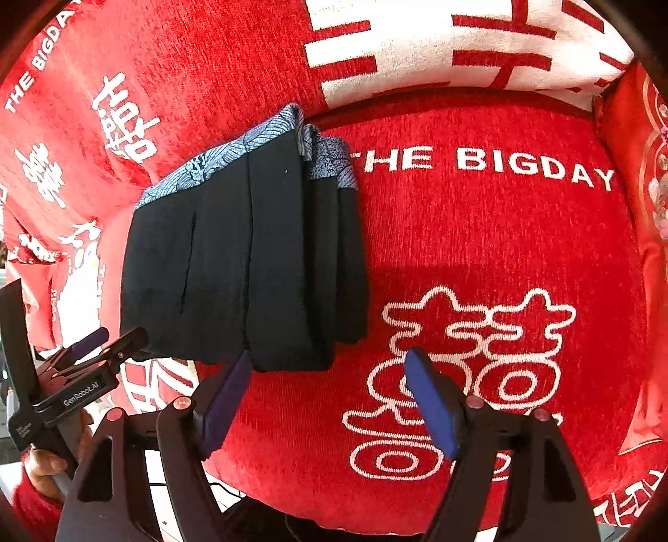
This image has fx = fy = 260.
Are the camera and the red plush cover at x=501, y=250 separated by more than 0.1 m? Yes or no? yes
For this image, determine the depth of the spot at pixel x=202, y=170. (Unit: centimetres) 20.6 cm
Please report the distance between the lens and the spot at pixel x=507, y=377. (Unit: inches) 6.0 in
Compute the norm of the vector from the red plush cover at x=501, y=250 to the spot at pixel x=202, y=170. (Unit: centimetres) 27.0 cm
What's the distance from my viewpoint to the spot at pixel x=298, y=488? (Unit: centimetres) 20.8 cm
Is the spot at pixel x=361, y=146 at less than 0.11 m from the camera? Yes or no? no
